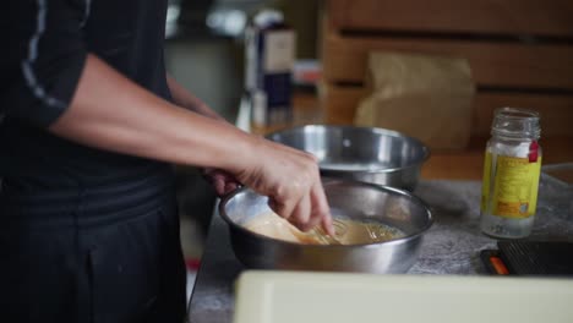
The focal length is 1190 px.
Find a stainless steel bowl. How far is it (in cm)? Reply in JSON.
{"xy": [332, 256], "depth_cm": 131.8}
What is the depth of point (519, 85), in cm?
223.9
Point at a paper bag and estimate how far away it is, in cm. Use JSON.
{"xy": [420, 98], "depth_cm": 208.9}
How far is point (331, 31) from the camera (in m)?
2.27
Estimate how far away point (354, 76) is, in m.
2.28
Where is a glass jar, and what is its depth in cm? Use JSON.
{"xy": [511, 174], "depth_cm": 153.3}
